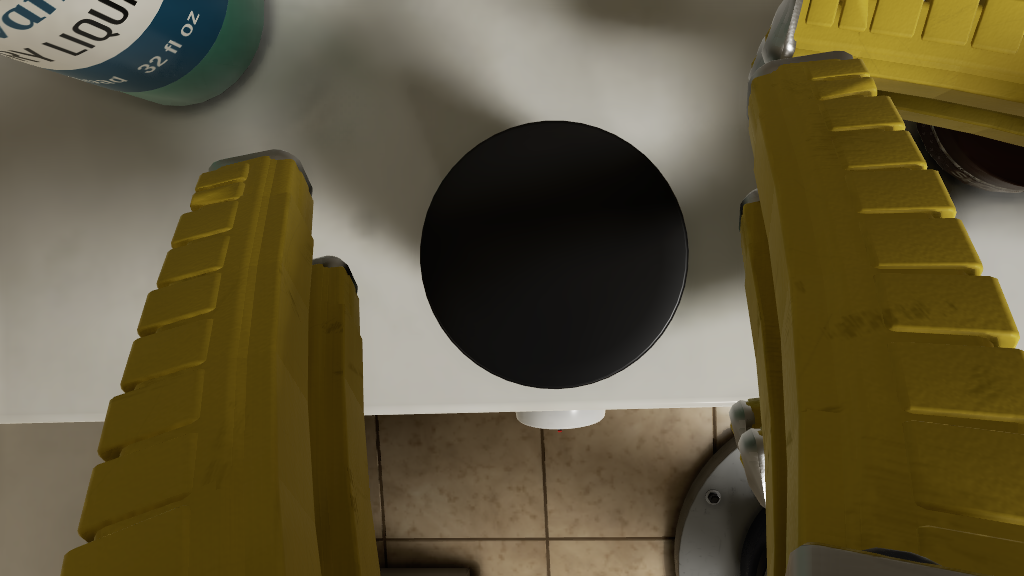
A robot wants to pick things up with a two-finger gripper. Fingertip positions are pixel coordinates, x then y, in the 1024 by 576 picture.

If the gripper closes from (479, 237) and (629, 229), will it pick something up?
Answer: No

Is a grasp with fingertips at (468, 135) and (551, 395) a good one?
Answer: Yes

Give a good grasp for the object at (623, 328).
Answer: [[454, 155], [655, 352]]

